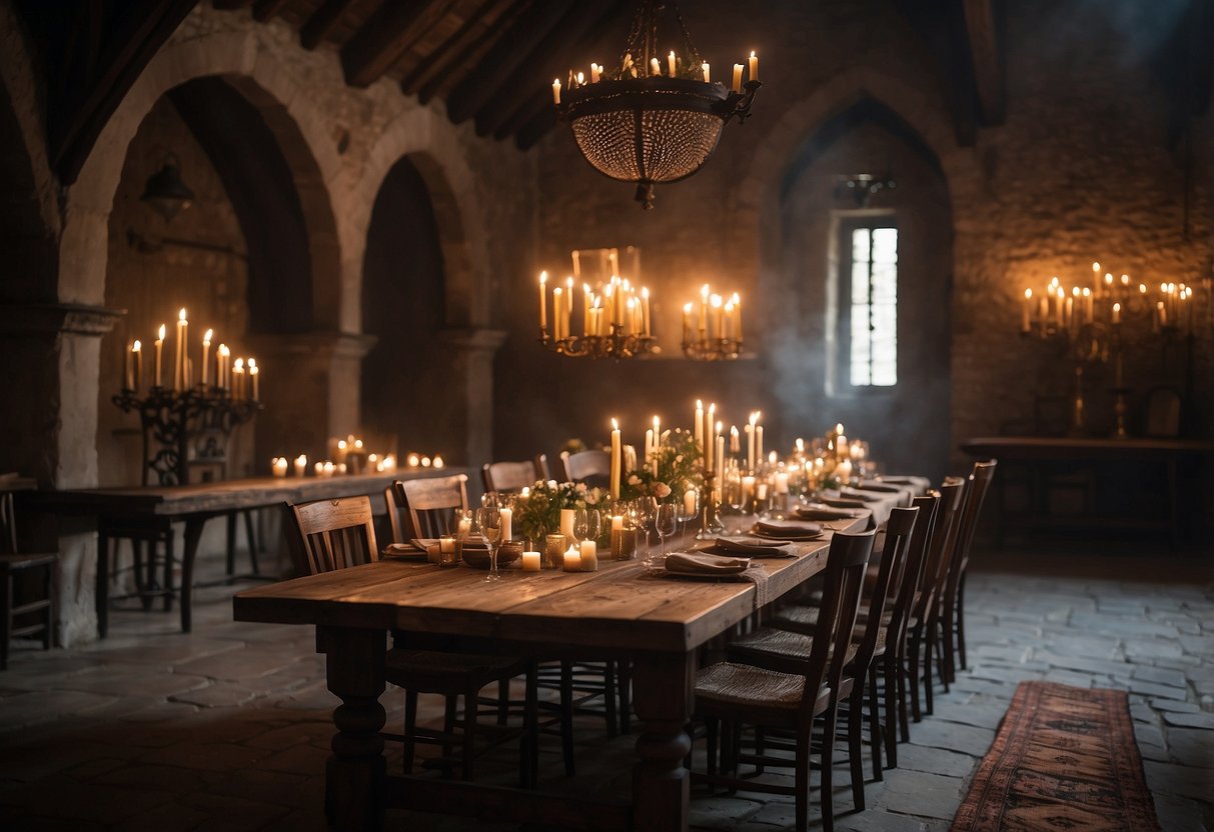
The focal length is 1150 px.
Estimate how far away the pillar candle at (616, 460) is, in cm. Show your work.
Edges: (615, 418), (614, 502)
Real size ≈ 28.9 cm
Size in pixels = √((615 − 614)² + (502 − 418)²) = 84 px
Depth = focal length × real size ÷ size in pixels = 1150 × 28.9 ÷ 84 = 395.7 cm
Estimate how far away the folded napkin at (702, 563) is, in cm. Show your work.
Edges: (664, 562), (750, 565)
Real size ≈ 24.1 cm
Size in pixels = √((750 − 664)² + (565 − 562)²) = 86 px
Depth = focal length × real size ÷ size in pixels = 1150 × 24.1 ÷ 86 = 322.3 cm
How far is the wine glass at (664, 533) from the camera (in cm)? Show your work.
Edges: (667, 502), (661, 557)
Real size ≈ 16.8 cm
Size in pixels = √((667 − 661)² + (557 − 502)²) = 55 px
Depth = focal length × real size ÷ size in pixels = 1150 × 16.8 ÷ 55 = 351.3 cm
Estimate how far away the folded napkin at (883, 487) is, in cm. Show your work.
Edges: (858, 483), (903, 490)
Real size ≈ 24.3 cm
Size in pixels = √((903 − 858)² + (490 − 483)²) = 46 px
Depth = focal length × real size ÷ size in pixels = 1150 × 24.3 ÷ 46 = 607.5 cm
